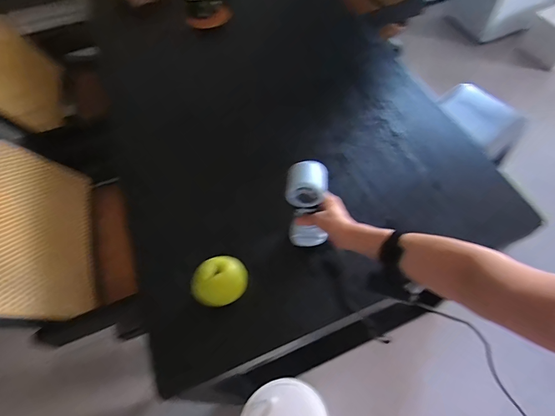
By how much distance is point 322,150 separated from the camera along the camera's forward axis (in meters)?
0.76

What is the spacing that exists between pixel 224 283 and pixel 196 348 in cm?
24.4

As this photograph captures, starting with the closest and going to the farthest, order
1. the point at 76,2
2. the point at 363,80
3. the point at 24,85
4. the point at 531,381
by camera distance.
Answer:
the point at 531,381 < the point at 363,80 < the point at 24,85 < the point at 76,2

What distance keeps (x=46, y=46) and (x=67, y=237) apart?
2.679ft

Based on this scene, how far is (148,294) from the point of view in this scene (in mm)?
743

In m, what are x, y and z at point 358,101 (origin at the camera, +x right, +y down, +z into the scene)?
(0.206, -0.269, 0.852)

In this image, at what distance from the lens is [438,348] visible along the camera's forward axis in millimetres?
1028

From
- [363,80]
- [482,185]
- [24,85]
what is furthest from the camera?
[24,85]

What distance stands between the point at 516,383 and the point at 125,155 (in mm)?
830

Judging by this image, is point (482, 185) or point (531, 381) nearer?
point (531, 381)

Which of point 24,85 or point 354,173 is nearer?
point 354,173

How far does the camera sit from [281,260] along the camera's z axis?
0.74 metres

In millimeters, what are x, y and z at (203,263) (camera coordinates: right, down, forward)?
(-122, 94, 593)

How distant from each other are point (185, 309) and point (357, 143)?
0.53 m

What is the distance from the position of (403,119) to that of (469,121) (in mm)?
458

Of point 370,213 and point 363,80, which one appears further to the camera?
point 363,80

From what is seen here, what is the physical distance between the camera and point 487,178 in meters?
0.68

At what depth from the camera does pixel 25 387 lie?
177.6 centimetres

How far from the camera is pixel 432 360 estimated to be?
1044mm

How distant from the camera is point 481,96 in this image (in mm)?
1141

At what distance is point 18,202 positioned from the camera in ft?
2.67

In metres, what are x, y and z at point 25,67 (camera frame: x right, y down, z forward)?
(-0.707, -0.396, 1.041)

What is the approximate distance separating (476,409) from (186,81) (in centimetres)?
118.9
